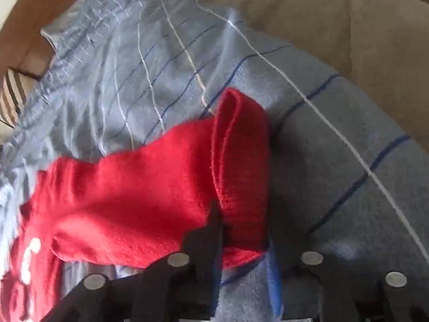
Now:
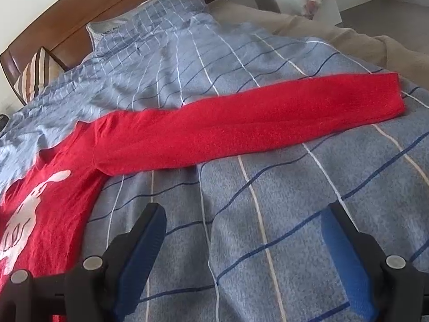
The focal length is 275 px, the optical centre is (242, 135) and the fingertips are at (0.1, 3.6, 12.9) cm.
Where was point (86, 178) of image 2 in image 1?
[48, 257]
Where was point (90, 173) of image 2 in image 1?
[49, 252]
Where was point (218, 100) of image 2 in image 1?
[121, 158]
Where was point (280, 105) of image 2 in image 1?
[166, 188]
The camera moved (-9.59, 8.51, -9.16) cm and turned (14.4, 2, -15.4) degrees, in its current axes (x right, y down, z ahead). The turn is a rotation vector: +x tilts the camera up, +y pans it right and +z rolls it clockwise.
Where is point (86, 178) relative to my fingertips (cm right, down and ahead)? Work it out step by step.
Same point in image 1: (48, 257)
Lens distortion: too large to triangulate
Depth ≈ 29.8 cm
Right of the camera ≈ -19.3 cm
Down from the camera ≈ 5.3 cm
From the fingertips = (right, down, depth) − fingertips = (-19.3, 5.3, 29.8) − (0.1, 3.6, 12.9) = (-19.4, 1.7, 16.9) cm
Between the fingers? no
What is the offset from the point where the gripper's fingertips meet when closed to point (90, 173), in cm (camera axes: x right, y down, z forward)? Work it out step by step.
Same point in image 1: (49, 252)
Lens distortion: too large to triangulate
Depth ≈ 30.4 cm
Right of the camera ≈ -18.9 cm
Down from the camera ≈ 4.8 cm
From the fingertips = (right, down, depth) − fingertips = (-18.9, 4.8, 30.4) − (0.1, 3.6, 12.9) = (-19.0, 1.2, 17.5) cm
Between the fingers? no
